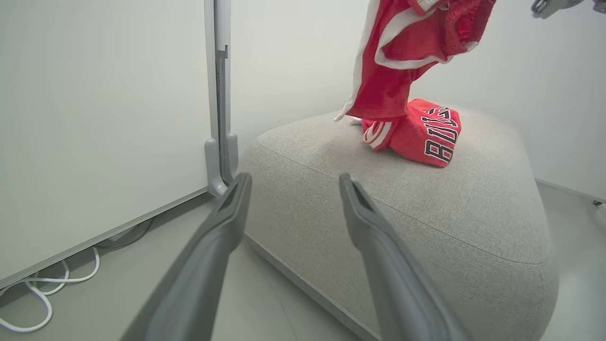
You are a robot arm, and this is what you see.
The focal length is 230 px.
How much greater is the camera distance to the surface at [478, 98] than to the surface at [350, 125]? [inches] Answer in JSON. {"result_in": 21.8}
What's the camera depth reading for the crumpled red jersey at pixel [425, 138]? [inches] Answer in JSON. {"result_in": 14.4}
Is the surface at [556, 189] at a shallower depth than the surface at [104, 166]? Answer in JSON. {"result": false}
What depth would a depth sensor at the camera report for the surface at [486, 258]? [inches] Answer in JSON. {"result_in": 10.3}
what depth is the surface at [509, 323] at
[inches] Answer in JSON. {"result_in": 9.7}
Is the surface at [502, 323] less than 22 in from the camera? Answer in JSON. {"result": true}
